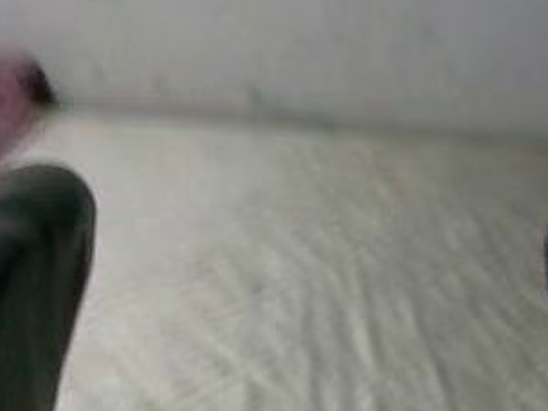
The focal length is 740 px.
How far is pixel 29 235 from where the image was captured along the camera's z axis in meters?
0.081

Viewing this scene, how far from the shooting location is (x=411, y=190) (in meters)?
1.219

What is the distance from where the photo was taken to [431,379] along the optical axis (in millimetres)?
790

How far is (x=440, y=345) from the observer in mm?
844

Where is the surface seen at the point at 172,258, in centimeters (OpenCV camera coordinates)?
(-13.5, 6.9, 97.4)

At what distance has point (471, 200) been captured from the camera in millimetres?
1198

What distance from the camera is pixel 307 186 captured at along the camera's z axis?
1206 mm

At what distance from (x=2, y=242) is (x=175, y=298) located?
2.718ft

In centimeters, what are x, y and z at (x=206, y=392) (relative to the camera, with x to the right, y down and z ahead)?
(-6.8, 18.7, 75.0)

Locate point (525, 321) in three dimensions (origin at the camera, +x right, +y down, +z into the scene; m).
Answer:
(0.308, 0.141, 0.901)

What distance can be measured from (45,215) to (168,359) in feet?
2.397

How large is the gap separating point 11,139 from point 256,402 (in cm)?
74.4

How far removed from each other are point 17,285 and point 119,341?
2.512 ft

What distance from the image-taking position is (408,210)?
3.767 feet

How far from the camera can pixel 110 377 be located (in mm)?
762

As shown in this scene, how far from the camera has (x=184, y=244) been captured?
101.0 cm

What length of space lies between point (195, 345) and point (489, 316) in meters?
0.362
